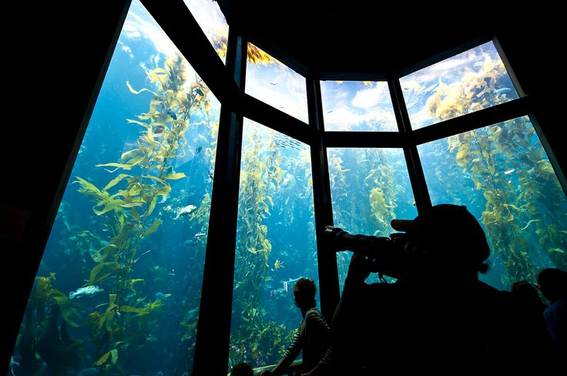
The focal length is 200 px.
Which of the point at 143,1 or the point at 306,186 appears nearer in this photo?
the point at 143,1

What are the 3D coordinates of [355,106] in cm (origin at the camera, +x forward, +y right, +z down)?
(265, 93, -105)

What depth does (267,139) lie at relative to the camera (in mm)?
2531

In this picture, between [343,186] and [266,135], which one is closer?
[266,135]

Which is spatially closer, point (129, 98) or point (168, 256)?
point (129, 98)

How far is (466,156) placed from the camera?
2.34 metres

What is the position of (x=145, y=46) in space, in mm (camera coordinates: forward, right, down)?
(1577, -1069, -1092)

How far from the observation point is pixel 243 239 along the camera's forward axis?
243 centimetres

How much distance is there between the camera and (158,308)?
2094 millimetres

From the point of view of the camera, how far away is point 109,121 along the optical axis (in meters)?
2.17

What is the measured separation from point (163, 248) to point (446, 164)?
402 cm

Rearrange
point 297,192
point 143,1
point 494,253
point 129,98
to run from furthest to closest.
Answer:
point 297,192 → point 494,253 → point 129,98 → point 143,1

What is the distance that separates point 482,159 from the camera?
89.9 inches

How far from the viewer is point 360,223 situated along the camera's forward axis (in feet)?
16.2

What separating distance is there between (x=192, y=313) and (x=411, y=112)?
3015 millimetres

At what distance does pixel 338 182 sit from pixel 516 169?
206 cm

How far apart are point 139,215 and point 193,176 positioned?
0.97 metres

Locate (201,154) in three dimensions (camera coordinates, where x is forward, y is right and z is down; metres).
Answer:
(2.16, -0.87, -0.36)

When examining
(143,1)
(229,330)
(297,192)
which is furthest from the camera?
(297,192)

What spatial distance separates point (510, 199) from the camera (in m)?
2.36

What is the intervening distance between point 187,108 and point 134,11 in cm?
72

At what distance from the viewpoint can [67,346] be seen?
1261mm

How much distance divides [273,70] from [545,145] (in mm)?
2799
